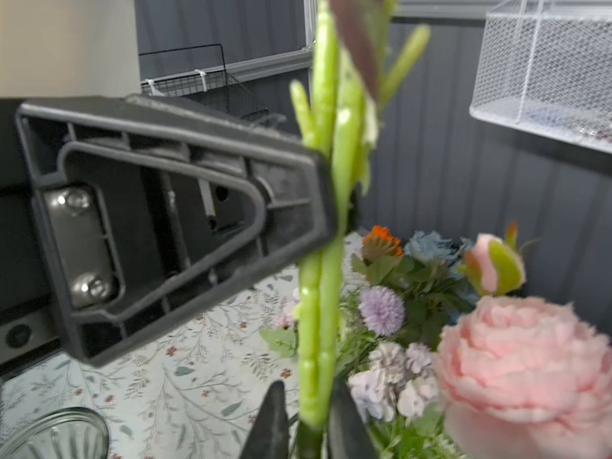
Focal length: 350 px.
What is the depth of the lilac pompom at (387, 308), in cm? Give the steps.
True size ≈ 5.7 cm
Edges: (362, 317), (402, 304)
Size in pixels = sqrt((402 - 362)^2 + (317 - 304)^2) = 42 px
Distance from the camera = focal length * true size / size in pixels = 350 * 5.7 / 42 = 47.5 cm
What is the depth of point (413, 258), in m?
0.58
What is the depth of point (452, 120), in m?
0.60
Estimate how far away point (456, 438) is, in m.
0.15
